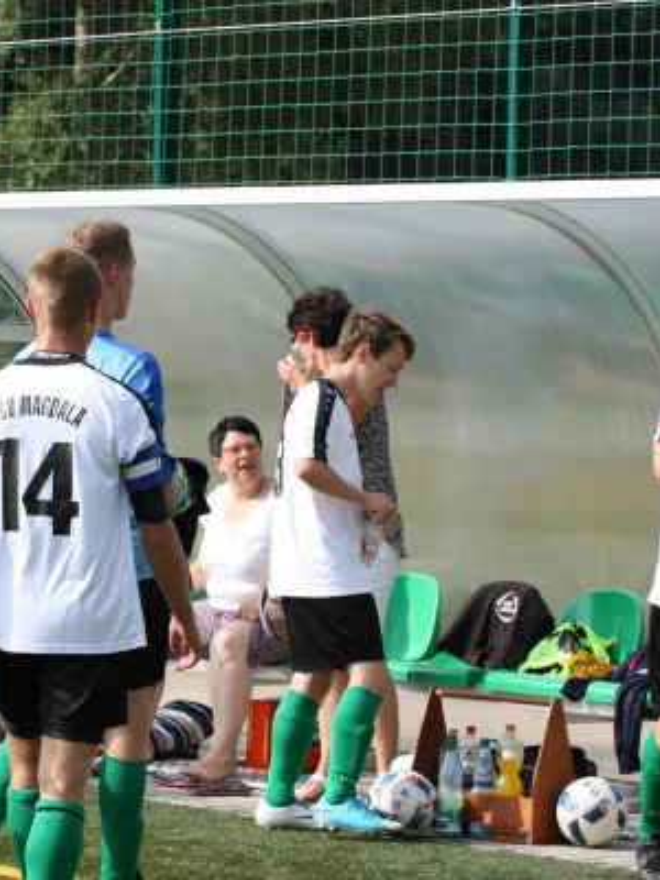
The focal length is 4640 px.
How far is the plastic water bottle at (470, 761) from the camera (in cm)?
1489.1
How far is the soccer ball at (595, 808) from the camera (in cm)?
1419.9
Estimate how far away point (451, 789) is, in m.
14.641
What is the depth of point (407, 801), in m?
14.391
